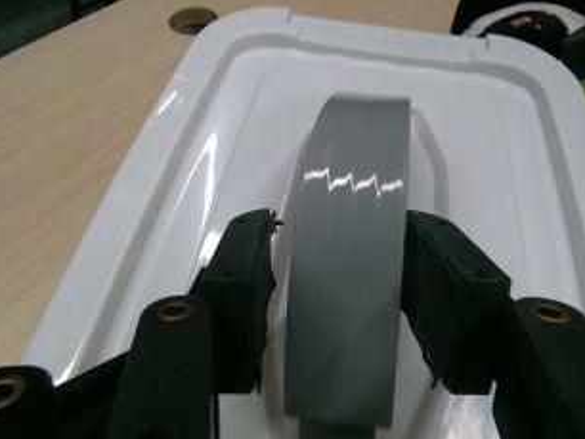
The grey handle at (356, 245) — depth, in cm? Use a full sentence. The camera is separated from the grey handle at (356, 245) by 9.6cm.
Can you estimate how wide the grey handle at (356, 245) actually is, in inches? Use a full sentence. To fit around the grey handle at (356, 245), the fingers should spread 1.0in.
